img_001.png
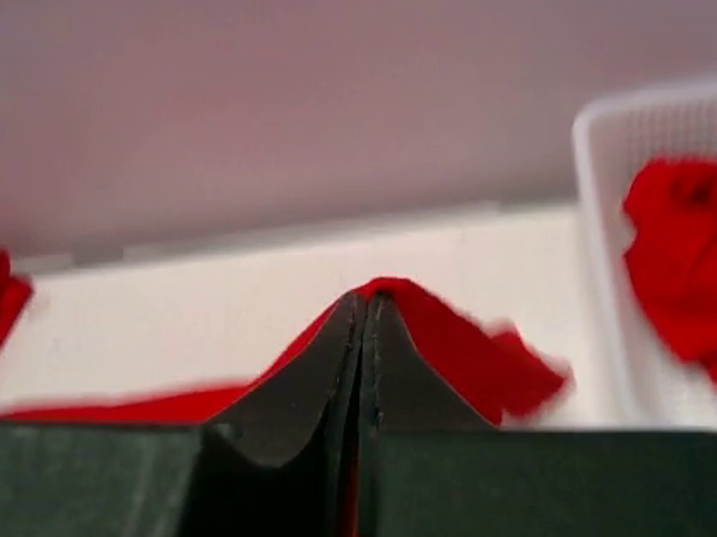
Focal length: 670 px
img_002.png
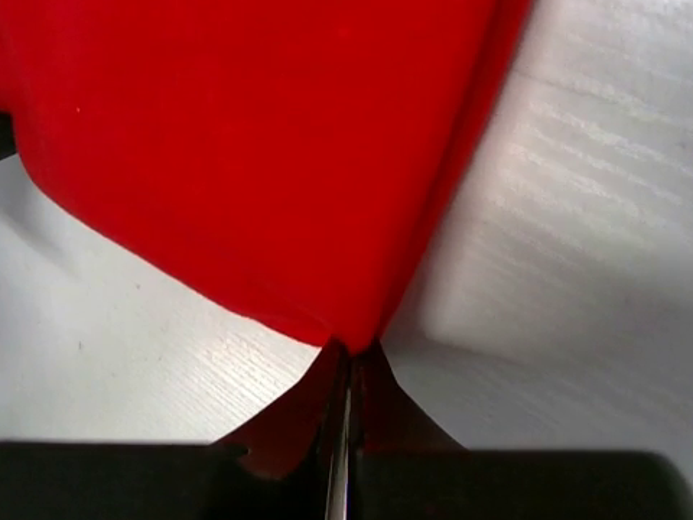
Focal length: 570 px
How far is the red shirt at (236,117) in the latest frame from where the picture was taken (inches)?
About 5.7 inches.

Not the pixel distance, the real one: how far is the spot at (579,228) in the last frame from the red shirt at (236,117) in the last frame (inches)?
That's roughly 3.4 inches.

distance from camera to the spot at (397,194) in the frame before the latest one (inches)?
It's 28.5 inches away.

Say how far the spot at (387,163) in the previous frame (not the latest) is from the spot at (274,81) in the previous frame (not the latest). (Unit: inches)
It comes to 5.6 inches.

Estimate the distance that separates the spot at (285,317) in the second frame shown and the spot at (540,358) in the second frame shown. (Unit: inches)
About 2.8 inches.

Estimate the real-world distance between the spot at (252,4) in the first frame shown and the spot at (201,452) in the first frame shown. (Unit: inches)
Looks like 23.4 inches.

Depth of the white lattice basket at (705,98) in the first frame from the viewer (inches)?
I'd say 22.8 inches.

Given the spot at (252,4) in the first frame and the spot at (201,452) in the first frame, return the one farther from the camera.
That's the spot at (252,4) in the first frame.

